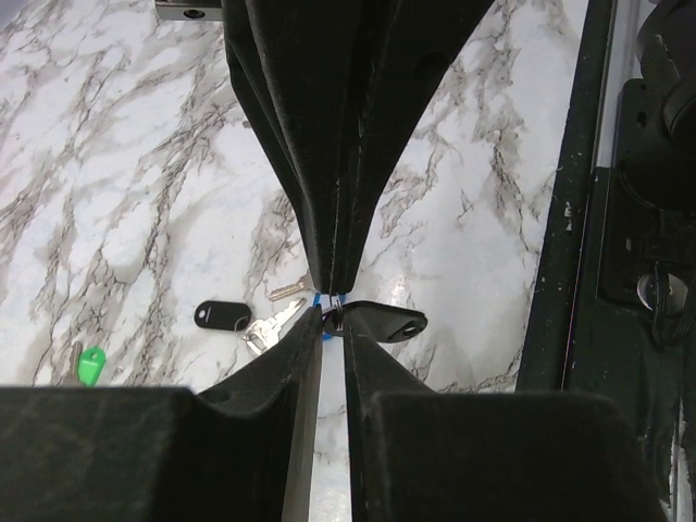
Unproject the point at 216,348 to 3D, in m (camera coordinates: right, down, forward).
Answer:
(-0.099, 0.061, 0.314)

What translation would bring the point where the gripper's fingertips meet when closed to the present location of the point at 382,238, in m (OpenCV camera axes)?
(0.031, -0.040, 0.181)

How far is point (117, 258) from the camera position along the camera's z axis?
1.198ft

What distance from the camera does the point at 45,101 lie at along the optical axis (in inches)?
18.86

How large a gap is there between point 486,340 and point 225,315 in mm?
188

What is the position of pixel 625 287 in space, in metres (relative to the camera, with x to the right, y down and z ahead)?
(0.182, 0.014, 0.279)

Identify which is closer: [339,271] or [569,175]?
[339,271]

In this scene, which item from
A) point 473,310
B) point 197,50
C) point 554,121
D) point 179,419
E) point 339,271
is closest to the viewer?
point 179,419

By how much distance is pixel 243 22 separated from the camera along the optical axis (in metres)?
0.105

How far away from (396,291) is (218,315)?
0.442ft

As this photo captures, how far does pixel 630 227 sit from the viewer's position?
0.294 metres

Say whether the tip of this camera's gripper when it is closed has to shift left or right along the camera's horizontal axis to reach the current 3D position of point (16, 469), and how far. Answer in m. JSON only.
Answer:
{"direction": "left", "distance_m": 0.017}

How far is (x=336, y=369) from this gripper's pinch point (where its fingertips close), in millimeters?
153

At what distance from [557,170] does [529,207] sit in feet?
0.138

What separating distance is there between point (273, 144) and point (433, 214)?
0.214 metres

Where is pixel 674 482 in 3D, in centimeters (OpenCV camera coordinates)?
(17.9, 11.9, 23.3)

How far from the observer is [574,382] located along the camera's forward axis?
26.6 cm

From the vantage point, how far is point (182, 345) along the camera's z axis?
319 millimetres

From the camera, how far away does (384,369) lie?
91 millimetres

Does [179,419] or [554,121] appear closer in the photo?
[179,419]

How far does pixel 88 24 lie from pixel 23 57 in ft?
0.291

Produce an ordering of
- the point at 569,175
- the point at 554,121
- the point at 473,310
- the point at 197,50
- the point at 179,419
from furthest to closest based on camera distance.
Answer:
1. the point at 197,50
2. the point at 554,121
3. the point at 569,175
4. the point at 473,310
5. the point at 179,419

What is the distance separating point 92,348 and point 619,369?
1.234ft

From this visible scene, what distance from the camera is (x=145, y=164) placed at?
0.408 meters

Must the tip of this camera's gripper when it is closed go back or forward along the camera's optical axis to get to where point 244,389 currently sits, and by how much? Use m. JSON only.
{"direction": "back", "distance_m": 0.070}

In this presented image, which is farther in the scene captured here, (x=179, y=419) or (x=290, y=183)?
(x=290, y=183)

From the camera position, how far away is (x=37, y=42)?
535 millimetres
